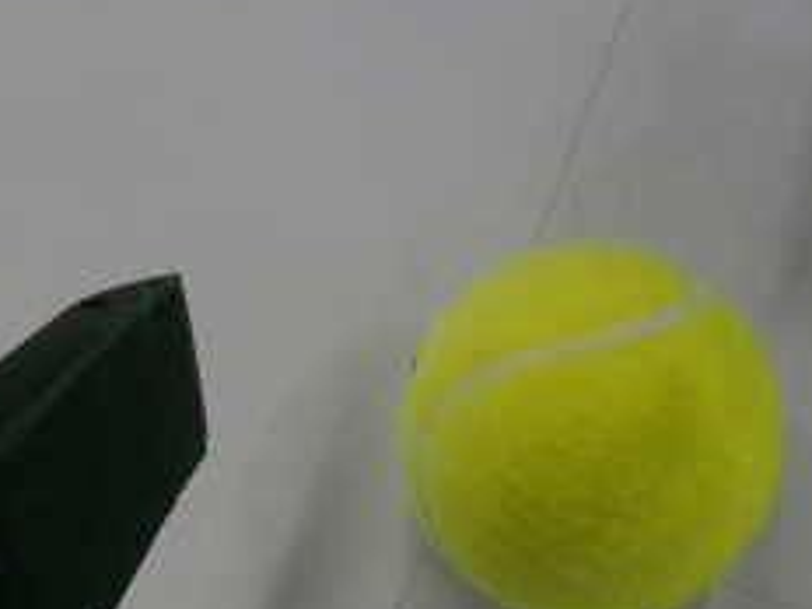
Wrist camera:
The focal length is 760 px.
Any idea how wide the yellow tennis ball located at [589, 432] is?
roughly 6.0 cm
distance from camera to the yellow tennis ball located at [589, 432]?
The depth is 10.6 cm.
